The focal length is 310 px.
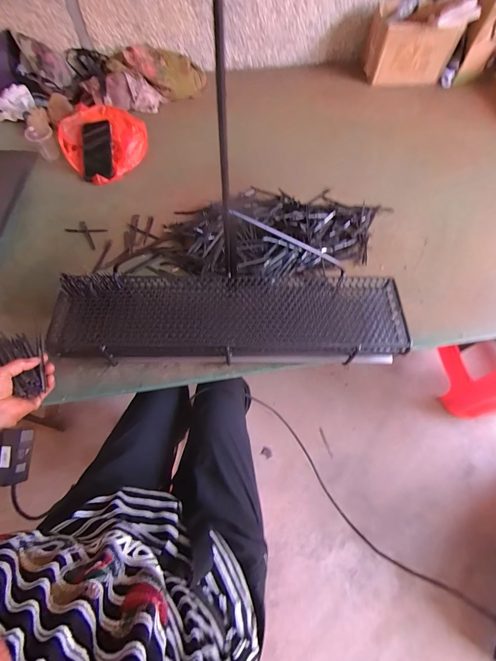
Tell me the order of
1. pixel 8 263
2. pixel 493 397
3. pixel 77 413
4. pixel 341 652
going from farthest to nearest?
pixel 77 413 > pixel 493 397 > pixel 341 652 > pixel 8 263

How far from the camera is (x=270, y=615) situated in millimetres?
850

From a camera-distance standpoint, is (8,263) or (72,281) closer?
(72,281)

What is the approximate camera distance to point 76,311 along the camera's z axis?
20.73 inches

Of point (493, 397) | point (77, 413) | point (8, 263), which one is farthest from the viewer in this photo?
point (77, 413)

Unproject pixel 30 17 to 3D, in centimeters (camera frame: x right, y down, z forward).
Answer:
(-53.5, -77.1, 76.5)

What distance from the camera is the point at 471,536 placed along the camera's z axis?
92.5 cm

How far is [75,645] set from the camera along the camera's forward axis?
17.8cm

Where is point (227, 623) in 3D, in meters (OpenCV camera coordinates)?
(-0.025, 0.355, 0.378)

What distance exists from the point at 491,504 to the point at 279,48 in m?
1.595

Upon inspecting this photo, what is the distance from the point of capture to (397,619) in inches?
34.09

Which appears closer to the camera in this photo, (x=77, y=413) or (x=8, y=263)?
(x=8, y=263)

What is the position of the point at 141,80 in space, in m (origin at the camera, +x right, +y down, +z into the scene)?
(-0.280, -0.657, 0.817)

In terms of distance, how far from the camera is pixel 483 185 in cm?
83.4

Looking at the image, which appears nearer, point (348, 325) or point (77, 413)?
point (348, 325)

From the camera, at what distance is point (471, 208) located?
79.0cm

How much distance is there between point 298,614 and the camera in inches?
33.68

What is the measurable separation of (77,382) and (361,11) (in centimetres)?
135.9

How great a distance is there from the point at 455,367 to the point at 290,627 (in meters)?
0.911

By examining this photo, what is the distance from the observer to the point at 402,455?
3.486 feet

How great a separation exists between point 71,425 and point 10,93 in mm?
975

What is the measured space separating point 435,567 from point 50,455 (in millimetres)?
1223

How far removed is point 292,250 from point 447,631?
1.081m
